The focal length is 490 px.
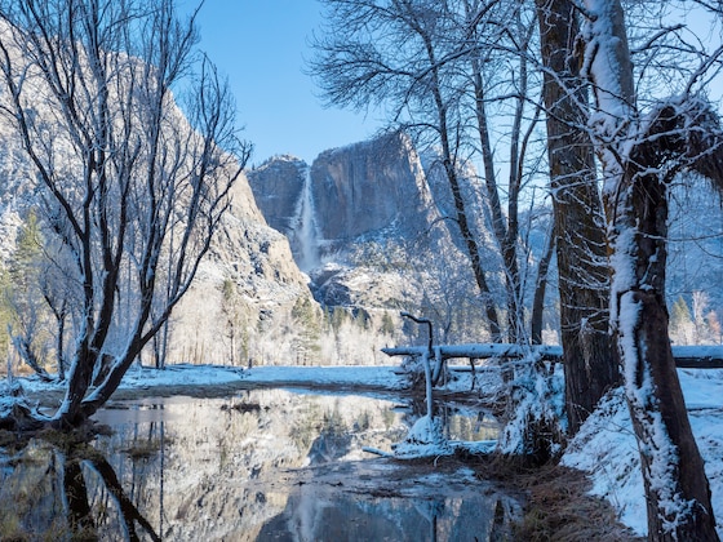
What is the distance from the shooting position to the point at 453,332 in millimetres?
29545

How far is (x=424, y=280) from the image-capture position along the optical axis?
92.3ft

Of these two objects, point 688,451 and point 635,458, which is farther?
point 635,458

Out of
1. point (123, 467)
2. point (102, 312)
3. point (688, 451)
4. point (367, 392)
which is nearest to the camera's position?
point (688, 451)

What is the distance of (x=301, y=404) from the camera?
60.6 ft

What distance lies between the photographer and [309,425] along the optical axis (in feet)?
40.6

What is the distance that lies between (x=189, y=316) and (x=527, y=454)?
60.2 metres

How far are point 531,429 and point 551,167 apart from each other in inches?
133

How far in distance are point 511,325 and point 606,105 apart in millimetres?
5839

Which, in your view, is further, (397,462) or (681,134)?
(397,462)

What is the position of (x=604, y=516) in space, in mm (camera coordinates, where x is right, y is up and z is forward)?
(1871, -1893, 3821)

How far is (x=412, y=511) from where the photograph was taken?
4.97m

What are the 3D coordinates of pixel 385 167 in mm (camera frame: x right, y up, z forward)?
(505, 2211, 10480)

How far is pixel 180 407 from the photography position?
54.3ft

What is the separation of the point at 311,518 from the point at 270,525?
1.42 feet

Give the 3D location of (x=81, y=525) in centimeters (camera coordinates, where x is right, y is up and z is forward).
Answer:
(-240, -219, 418)

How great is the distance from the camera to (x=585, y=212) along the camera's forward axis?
610 cm

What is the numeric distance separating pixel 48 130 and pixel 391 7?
643cm

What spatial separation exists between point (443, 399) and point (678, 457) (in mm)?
17002

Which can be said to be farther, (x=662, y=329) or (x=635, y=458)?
(x=635, y=458)

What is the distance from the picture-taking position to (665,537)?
244 centimetres

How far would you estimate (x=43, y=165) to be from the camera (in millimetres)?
8268

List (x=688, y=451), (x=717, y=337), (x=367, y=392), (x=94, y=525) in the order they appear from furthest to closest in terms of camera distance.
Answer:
(x=717, y=337) > (x=367, y=392) > (x=94, y=525) > (x=688, y=451)
